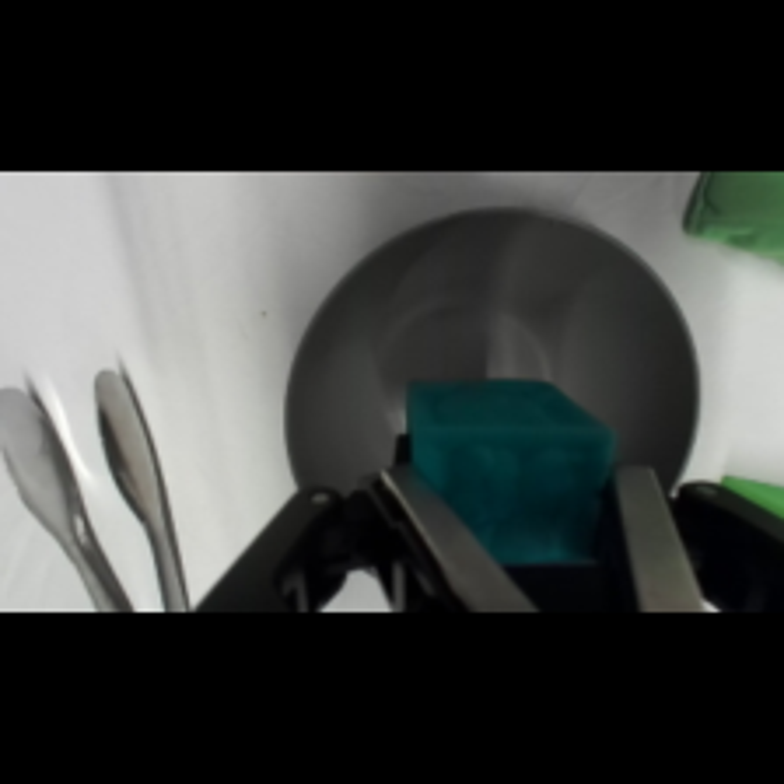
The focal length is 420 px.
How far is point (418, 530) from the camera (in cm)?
8.9
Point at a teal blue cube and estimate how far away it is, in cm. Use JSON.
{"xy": [523, 467], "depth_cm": 11.1}
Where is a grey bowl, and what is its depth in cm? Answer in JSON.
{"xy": [488, 292], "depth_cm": 22.2}
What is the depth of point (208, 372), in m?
0.234
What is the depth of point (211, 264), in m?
0.221
